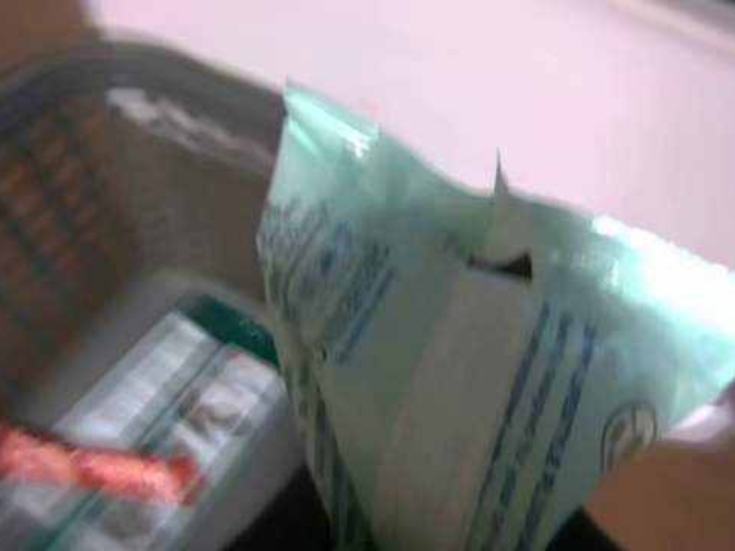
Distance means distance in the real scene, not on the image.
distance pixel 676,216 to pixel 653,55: 0.190 metres
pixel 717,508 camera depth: 0.538 metres
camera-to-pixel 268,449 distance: 0.471 metres
